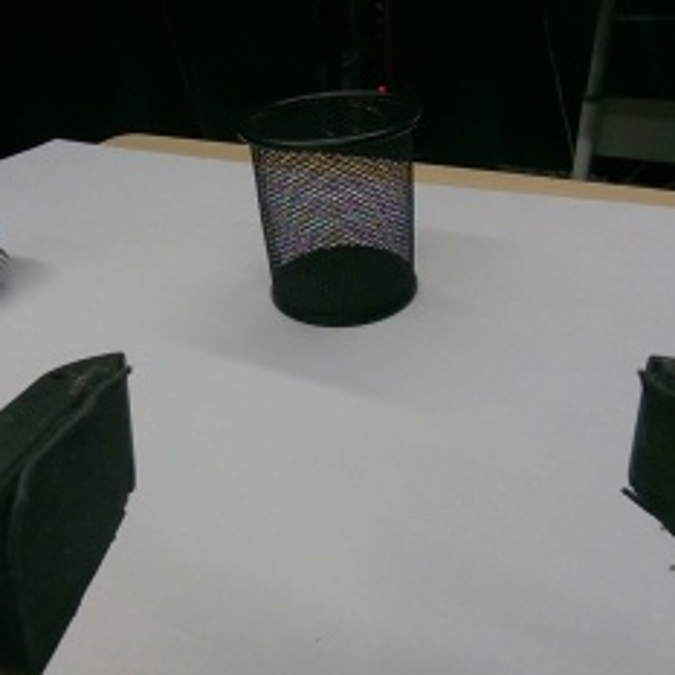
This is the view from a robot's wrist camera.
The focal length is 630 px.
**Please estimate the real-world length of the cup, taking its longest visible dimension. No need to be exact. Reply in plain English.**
128 millimetres.

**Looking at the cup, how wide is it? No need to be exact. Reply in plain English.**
75 millimetres or so.

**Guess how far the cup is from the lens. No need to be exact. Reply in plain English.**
304 millimetres from the camera.

